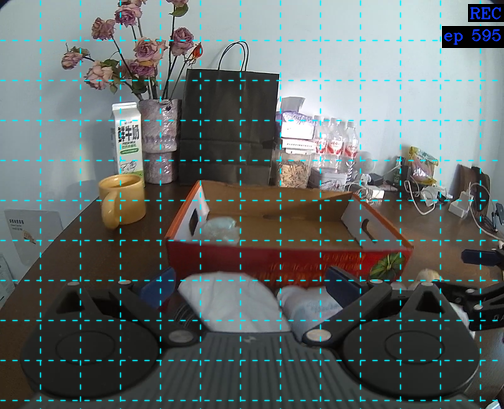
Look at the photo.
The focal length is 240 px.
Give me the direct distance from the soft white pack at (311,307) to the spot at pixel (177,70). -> Around 687mm, point to point.
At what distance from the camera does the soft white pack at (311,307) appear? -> 207mm, roughly.
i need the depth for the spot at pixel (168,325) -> The depth is 64mm.
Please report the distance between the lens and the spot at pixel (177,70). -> Close to 583mm.
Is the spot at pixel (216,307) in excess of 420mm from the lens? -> Nope
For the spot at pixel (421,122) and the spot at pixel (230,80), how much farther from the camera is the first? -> The spot at pixel (421,122) is farther by 200mm.
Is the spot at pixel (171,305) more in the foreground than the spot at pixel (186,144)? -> Yep
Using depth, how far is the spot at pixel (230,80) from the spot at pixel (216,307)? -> It comes to 562mm.
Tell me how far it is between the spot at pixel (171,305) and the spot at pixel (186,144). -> Just about 465mm.
